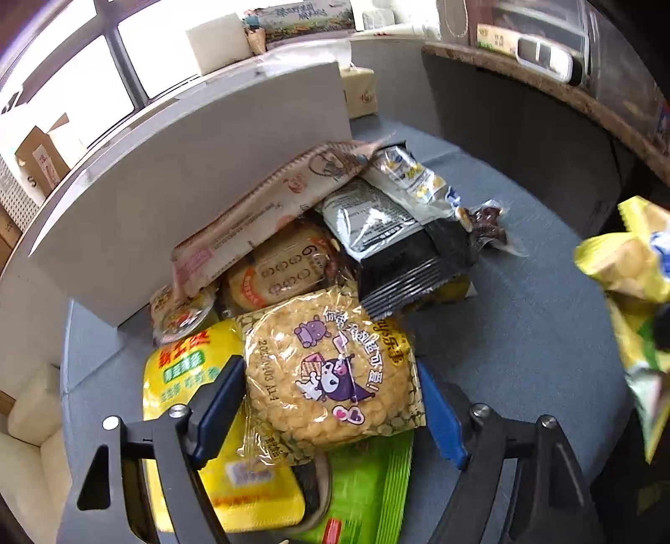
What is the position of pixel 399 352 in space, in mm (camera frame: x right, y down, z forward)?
(30, 27, 107)

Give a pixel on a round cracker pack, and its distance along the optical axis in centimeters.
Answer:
(331, 368), 10.2 centimeters

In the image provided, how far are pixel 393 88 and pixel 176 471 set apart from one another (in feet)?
2.134

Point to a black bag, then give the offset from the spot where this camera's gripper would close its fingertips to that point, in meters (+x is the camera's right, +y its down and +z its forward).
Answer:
[398,234], offset (0.033, -0.062, -0.009)

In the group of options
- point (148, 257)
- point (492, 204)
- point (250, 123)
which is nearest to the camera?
point (250, 123)

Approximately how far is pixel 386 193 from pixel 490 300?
97 millimetres

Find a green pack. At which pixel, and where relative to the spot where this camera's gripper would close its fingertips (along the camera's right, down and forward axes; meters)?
[364,490], offset (0.016, 0.056, -0.041)

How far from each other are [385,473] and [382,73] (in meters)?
0.619

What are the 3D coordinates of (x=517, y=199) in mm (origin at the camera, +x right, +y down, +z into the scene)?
(182, -88, 190)

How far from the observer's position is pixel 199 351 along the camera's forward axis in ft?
0.399

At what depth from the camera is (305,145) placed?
0.178 meters

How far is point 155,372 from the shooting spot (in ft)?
0.422

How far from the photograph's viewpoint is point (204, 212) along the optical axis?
6.80 inches

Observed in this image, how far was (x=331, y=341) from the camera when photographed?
11.0 cm

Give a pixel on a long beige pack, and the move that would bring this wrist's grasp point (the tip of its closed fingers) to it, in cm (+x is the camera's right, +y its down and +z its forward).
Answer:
(268, 213), offset (-3.7, -8.1, 1.8)

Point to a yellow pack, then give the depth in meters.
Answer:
[184,377], 0.118 meters

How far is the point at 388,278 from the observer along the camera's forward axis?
11.8 centimetres

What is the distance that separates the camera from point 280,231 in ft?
0.598

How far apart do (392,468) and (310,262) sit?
13.0cm

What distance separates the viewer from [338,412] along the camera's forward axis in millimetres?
94

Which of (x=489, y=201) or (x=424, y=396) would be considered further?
(x=489, y=201)

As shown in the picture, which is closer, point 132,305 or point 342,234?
point 342,234

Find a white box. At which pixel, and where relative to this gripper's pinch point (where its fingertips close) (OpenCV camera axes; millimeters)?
(189, 188), offset (-100, -107, 22)
